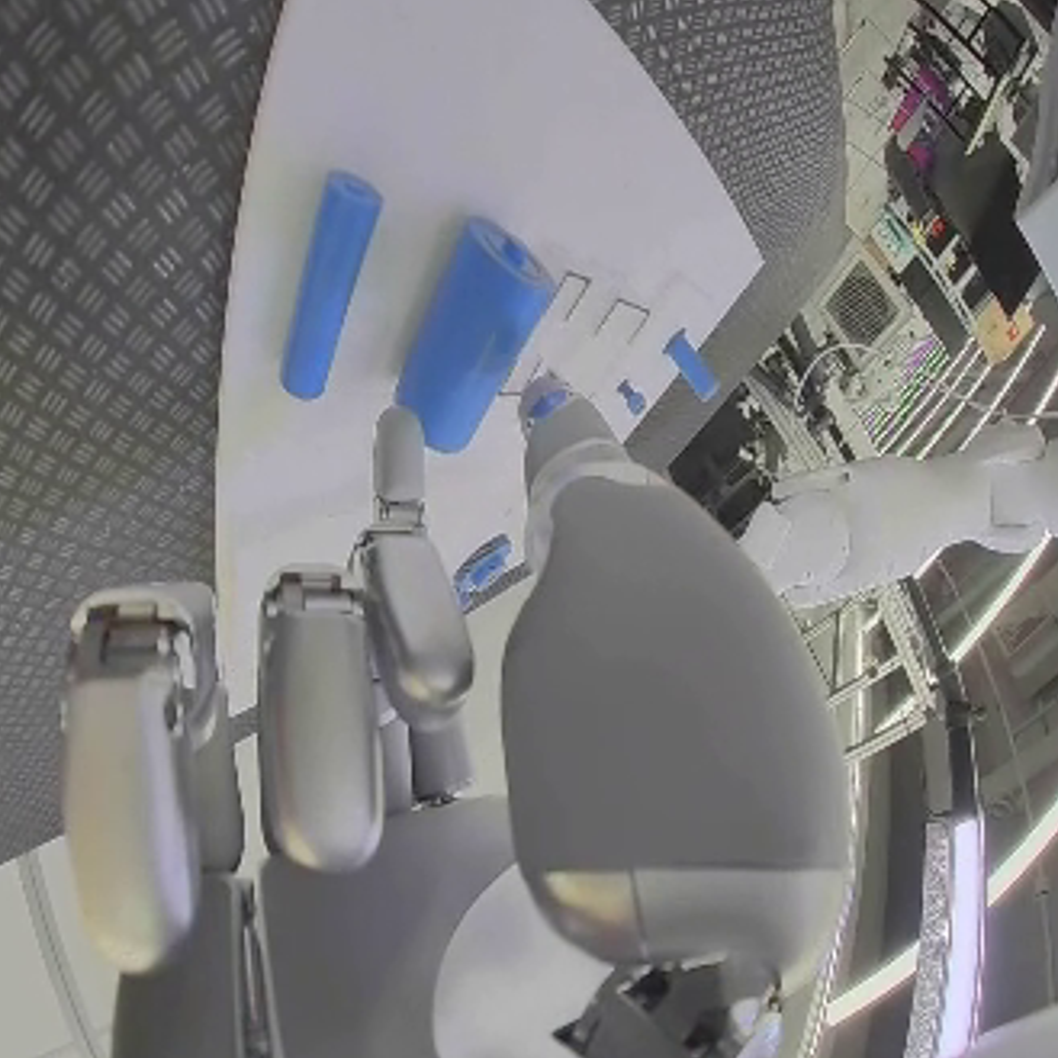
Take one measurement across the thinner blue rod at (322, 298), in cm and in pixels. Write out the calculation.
Real size: about 4.9 cm
Opposite edges: (296, 394), (357, 178)
Size in the image = sqrt((357 - 296)^2 + (394 - 178)^2) = 224 px
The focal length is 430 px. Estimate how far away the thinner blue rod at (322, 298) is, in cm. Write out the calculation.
Depth = focal length * real size / size in the image = 430 * 4.9 / 224 = 9.4 cm
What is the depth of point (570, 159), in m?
0.13
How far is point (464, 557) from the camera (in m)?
0.38
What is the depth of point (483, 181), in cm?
11.6
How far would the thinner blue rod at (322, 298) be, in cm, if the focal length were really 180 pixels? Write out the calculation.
Depth = focal length * real size / size in the image = 180 * 4.9 / 224 = 3.9 cm
